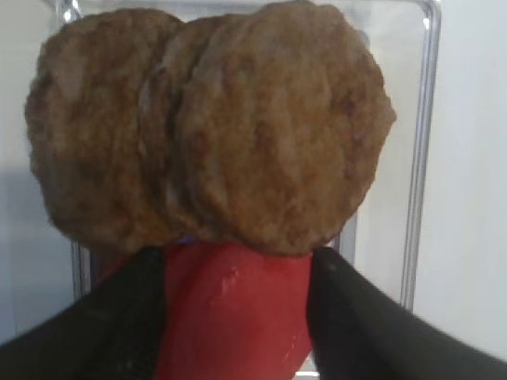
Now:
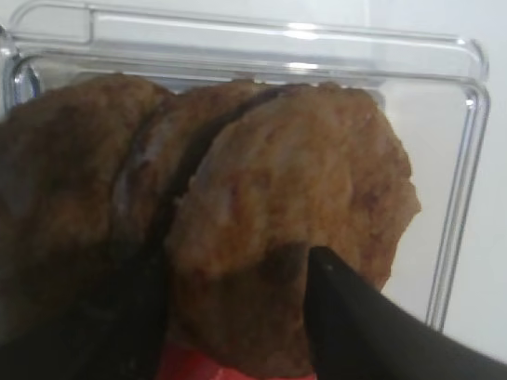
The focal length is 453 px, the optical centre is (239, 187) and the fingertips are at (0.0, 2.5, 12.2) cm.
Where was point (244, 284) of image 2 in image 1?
[239, 156]
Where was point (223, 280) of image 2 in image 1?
[220, 143]
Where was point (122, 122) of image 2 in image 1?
[144, 41]
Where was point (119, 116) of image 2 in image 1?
[142, 36]
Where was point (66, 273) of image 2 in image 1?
[106, 157]
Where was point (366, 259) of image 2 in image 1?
[349, 161]
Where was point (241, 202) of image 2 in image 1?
[231, 79]
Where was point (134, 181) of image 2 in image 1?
[154, 86]
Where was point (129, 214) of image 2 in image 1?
[152, 112]
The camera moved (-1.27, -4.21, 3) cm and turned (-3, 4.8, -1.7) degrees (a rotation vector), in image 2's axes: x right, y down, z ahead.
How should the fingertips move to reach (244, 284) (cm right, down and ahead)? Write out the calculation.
Match in image 1: (239, 156)
Lens distortion: small
Corrected for the turn = (239, 156) rotated by (3, -4.8, 1.7) degrees = (202, 131)
Shift in y = 131 - 284 = -153 px
Pixels from centre = 131 - 187 = -56 px
Depth = (focal length * move down - pixels from centre * move ahead) / shift = (453 * (-4.21) - (-56) * 3) / (-153) = (-1907.13 - (-168)) / (-153) = -1739.13 / (-153) = 11.4 cm
Right of the camera = (x - centre x) * depth / focal length = (244 - 239) * 11.4 / 453 = 0.1 cm
Down from the camera = (y - centre y) * depth / focal length = (284 - 187) * 11.4 / 453 = 2.4 cm
Offset = (right, down, depth) - fingertips = (0.1, 2.4, 11.4) - (0.0, 2.5, 12.2) = (0.1, -0.1, -0.8) cm
If I closed now, would that point be between the fingertips? yes
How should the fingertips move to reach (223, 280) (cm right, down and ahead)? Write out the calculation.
Match in image 1: (220, 143)
Lens distortion: small
Corrected for the turn = (220, 143) rotated by (3, -4.8, 1.7) degrees = (183, 117)
Shift in y = 117 - 280 = -163 px
Pixels from centre = 117 - 187 = -70 px
Depth = (focal length * move down - pixels from centre * move ahead) / shift = (453 * (-4.21) - (-70) * 3) / (-163) = (-1907.13 - (-210)) / (-163) = -1697.13 / (-163) = 10.4 cm
Right of the camera = (x - centre x) * depth / focal length = (223 - 239) * 10.4 / 453 = -0.4 cm
Down from the camera = (y - centre y) * depth / focal length = (280 - 187) * 10.4 / 453 = 2.1 cm
Offset = (right, down, depth) - fingertips = (-0.4, 2.1, 10.4) - (0.0, 2.5, 12.2) = (-0.4, -0.4, -1.8) cm
If I closed now, would that point be between the fingertips? maybe
